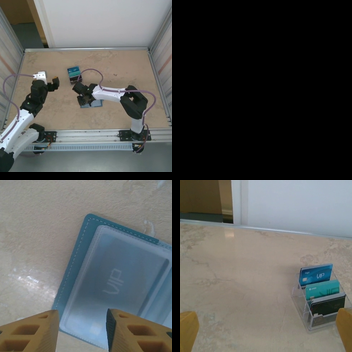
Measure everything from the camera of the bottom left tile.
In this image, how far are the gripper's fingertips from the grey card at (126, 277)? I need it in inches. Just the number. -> 1.7
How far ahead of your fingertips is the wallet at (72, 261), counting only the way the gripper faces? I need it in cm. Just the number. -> 3.6
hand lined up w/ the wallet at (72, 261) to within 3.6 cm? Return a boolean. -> True
